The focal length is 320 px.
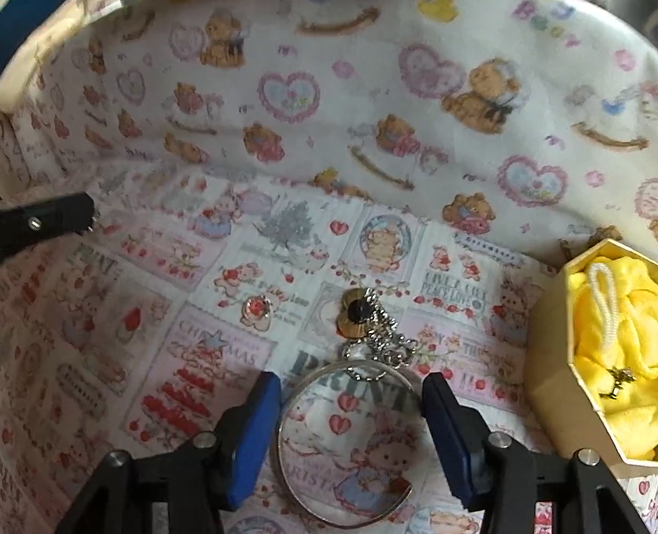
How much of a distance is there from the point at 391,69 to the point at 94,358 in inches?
8.00

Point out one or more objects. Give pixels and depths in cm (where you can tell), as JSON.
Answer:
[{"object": "gold box", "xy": [551, 378], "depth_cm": 9.9}, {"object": "dark stone", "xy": [354, 313], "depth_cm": 14.4}, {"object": "silver chain", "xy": [388, 339]}, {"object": "red stone", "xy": [256, 307], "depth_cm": 14.9}, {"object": "silver bangle", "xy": [344, 445]}]

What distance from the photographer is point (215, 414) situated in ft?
0.39

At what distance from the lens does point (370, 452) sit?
0.11 m

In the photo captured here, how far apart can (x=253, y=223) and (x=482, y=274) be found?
0.13 metres

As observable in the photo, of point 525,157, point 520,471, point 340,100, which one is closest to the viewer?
point 520,471

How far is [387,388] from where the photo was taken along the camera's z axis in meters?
0.12

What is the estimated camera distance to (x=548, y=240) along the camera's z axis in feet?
0.49

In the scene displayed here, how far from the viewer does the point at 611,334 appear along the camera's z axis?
0.09m

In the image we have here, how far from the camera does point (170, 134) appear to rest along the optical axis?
0.664 ft

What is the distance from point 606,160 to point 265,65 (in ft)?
0.57

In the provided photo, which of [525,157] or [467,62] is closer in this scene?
[467,62]

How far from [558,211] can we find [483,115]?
0.217 feet

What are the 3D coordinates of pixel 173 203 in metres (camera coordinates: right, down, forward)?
(-0.103, -0.044, 0.191)

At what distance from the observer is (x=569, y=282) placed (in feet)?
0.36

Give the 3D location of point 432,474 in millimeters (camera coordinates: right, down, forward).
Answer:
(40, 82, 101)

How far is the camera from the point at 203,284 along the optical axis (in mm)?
157

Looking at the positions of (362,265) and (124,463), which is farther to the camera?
(362,265)
